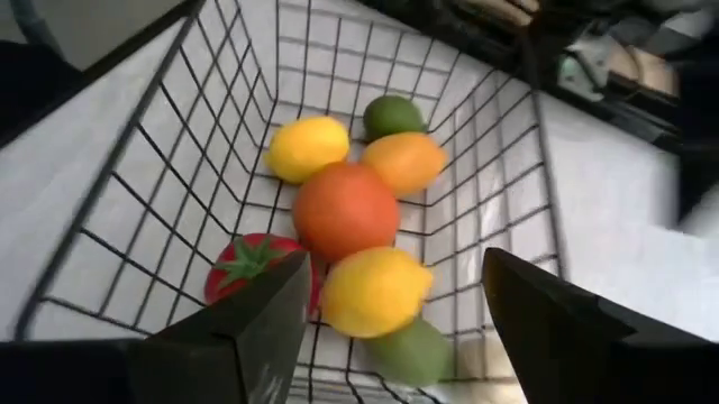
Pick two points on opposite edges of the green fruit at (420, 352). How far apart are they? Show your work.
Actual span ≈ 4.6 cm
Edges: (378, 370), (447, 341)
Apparent span = √((447 − 378)² + (370 − 341)²) = 75 px
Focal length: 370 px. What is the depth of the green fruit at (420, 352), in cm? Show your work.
Depth = focal length × actual span / apparent span = 370 × 4.6 / 75 = 22.7 cm
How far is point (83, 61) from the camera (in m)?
0.33
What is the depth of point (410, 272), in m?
0.20
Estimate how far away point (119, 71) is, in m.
0.33
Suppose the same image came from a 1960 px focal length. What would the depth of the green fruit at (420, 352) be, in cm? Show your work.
Depth = focal length × actual span / apparent span = 1960 × 4.6 / 75 = 120.2 cm
